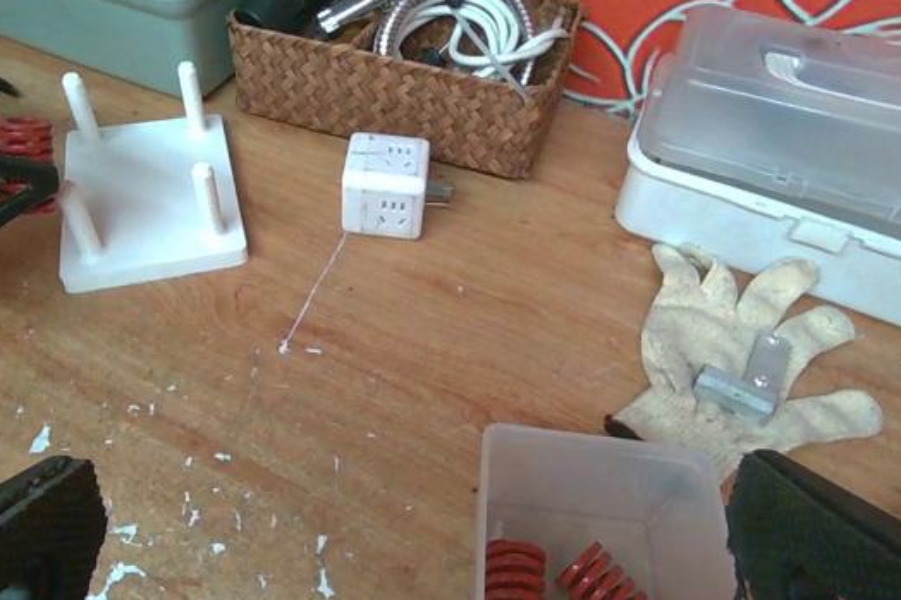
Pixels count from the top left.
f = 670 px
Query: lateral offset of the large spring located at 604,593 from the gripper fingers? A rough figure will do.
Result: 9 centimetres to the right.
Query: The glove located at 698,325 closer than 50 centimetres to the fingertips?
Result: Yep.
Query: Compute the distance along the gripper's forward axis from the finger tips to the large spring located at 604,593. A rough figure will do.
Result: 13 centimetres.
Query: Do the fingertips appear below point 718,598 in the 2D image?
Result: Nope.
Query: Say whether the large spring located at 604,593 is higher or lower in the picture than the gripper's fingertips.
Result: Lower.
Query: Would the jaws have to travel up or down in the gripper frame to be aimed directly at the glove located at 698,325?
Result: Down.
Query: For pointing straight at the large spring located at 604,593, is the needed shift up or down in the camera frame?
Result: Down.
